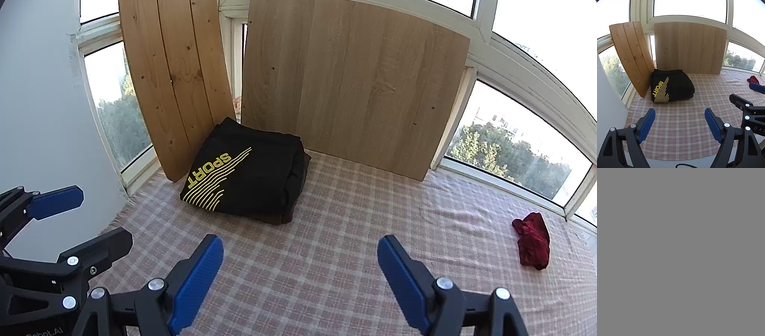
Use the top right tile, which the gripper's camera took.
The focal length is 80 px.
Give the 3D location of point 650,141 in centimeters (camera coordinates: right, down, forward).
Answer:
(-11.6, 21.9, 23.0)

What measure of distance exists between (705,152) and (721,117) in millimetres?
179

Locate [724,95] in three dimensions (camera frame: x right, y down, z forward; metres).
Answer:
(0.266, 0.065, 0.427)

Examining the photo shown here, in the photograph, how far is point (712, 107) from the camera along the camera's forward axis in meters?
0.36

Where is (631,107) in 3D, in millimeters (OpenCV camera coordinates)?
(-250, 118, 336)

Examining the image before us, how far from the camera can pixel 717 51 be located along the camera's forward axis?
1.635 feet

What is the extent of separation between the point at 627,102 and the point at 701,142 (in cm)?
41.1

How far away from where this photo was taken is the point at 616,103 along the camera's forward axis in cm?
25.2

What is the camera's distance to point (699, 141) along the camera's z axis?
0.24 metres

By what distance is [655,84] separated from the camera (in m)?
0.42

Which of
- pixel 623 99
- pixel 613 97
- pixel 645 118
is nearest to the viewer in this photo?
pixel 645 118

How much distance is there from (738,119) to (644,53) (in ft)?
2.10

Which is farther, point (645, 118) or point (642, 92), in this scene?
point (642, 92)

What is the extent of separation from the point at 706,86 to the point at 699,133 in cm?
29.0

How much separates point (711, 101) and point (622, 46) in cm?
50.2

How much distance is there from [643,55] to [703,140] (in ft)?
1.69

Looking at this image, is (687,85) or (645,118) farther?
(687,85)

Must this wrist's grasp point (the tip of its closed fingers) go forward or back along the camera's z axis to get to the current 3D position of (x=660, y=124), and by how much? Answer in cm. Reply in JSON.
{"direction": "forward", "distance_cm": 16.3}

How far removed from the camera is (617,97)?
27.0 cm

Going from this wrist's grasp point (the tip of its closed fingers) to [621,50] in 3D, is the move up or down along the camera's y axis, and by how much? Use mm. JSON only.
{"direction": "up", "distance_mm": 179}

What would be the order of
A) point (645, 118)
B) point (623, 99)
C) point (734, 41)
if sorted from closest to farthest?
1. point (645, 118)
2. point (623, 99)
3. point (734, 41)

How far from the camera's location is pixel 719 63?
21.80 inches

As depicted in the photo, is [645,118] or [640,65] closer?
[645,118]

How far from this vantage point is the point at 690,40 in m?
0.45

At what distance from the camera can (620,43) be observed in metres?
0.23

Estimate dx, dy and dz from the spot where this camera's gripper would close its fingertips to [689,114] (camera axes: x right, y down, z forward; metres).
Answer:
(0.042, 0.093, 0.205)

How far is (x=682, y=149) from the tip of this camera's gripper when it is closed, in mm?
215
